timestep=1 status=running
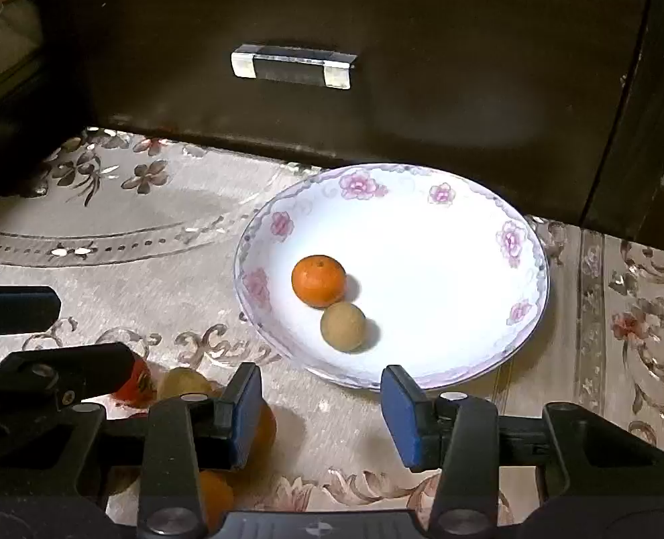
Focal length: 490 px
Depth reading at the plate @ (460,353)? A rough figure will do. Approximately 10 inches.
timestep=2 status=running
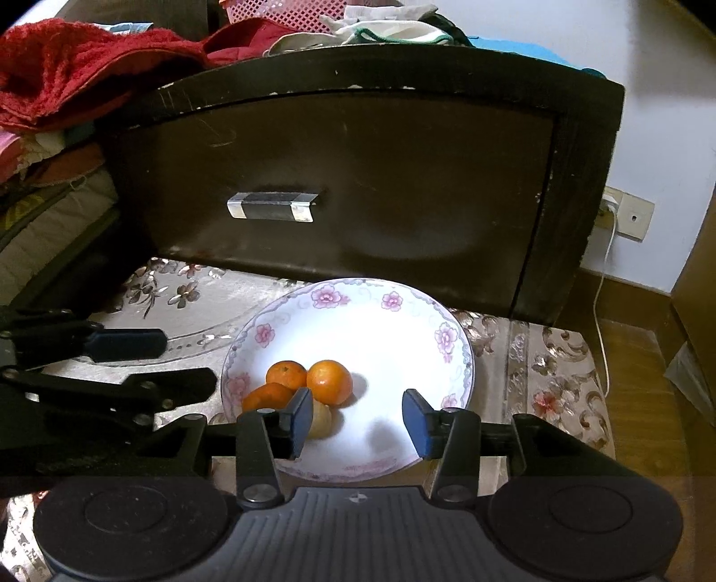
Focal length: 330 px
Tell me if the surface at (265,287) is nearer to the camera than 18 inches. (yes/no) Yes.
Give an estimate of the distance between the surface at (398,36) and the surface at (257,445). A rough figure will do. Approximately 13 inches.
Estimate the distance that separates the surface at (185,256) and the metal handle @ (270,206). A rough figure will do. Approximately 7 inches.
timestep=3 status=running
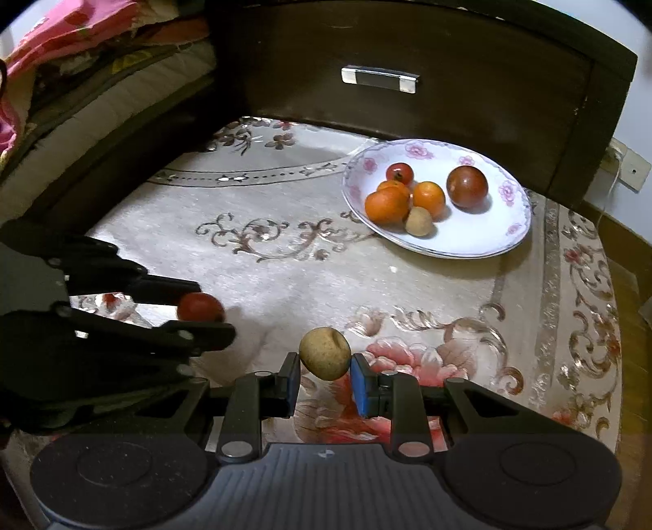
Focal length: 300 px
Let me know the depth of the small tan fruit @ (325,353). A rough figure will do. Approximately 5 inches.
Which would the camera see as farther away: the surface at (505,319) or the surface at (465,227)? The surface at (465,227).
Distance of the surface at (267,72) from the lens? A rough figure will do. Approximately 13 inches.
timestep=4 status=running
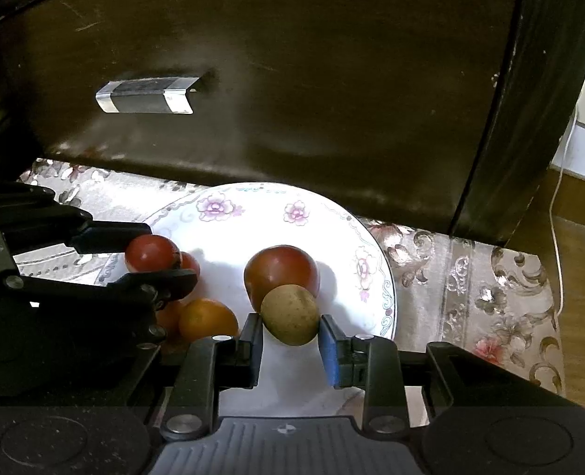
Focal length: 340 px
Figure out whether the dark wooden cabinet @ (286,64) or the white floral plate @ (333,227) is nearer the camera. The dark wooden cabinet.
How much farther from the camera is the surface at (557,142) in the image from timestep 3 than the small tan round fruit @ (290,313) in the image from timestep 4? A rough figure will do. 4 inches.
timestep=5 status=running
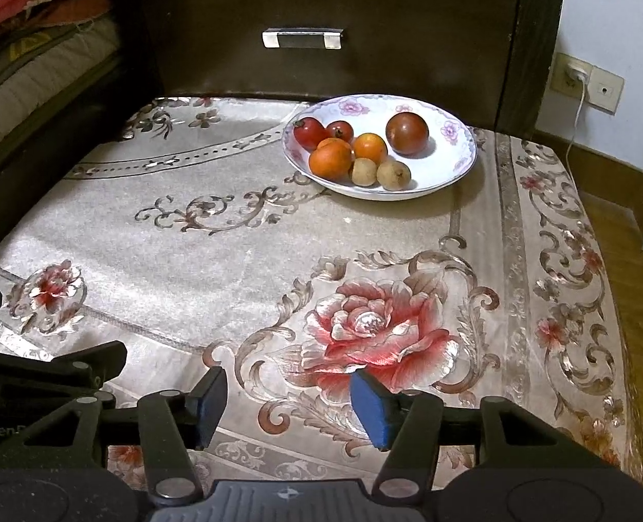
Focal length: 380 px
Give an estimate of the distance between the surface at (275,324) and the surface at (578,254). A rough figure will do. Approximately 10 inches.
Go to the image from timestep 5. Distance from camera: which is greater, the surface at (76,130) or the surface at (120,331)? The surface at (76,130).
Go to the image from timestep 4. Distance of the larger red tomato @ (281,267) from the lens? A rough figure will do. Approximately 7 inches.
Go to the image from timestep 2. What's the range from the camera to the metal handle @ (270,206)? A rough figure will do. Approximately 11 inches.
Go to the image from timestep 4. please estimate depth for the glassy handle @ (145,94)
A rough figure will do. Approximately 8 inches.
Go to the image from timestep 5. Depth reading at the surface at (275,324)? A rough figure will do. Approximately 10 inches.
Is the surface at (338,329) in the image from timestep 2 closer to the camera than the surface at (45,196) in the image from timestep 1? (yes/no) Yes.
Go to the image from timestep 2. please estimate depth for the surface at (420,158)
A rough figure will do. Approximately 9 inches.
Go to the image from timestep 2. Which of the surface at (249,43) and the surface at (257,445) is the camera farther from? The surface at (249,43).
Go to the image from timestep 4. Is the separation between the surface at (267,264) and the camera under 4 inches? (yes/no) No.
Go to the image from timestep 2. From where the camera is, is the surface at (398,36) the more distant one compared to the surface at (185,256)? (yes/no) No.
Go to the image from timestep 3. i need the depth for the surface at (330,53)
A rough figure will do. Approximately 11 inches.
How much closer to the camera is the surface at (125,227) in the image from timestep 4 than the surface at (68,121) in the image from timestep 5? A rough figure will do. 8 inches.
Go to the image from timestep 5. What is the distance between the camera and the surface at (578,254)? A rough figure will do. Approximately 11 inches.
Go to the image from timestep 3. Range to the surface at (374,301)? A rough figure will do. Approximately 9 inches.
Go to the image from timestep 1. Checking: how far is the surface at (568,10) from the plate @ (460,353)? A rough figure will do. Approximately 8 inches.
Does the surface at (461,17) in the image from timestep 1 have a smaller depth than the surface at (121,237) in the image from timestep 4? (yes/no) No.
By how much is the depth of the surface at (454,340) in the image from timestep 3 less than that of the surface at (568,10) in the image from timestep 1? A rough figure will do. 2 inches.
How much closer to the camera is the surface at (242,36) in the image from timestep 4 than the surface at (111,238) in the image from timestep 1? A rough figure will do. 7 inches.
